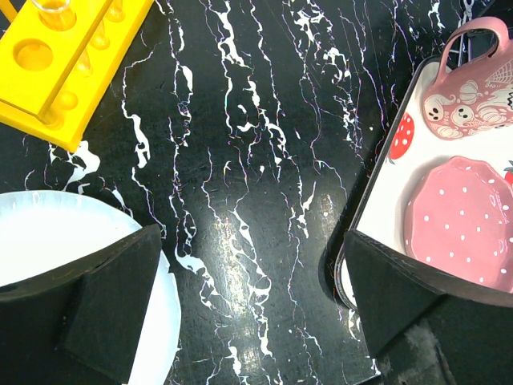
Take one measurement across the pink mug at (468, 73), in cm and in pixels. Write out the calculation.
Actual size ≈ 12.7 cm
Edge pixels: (468, 22), (468, 135)
Apparent size = 135 - 22 = 113 px
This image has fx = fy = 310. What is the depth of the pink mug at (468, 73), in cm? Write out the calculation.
Depth = focal length * actual size / apparent size = 310 * 12.7 / 113 = 34.8 cm
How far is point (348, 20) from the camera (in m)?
0.392
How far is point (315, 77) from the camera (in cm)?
37.0
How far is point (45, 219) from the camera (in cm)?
24.2
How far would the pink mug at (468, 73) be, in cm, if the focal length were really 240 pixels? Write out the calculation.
Depth = focal length * actual size / apparent size = 240 * 12.7 / 113 = 27.0 cm
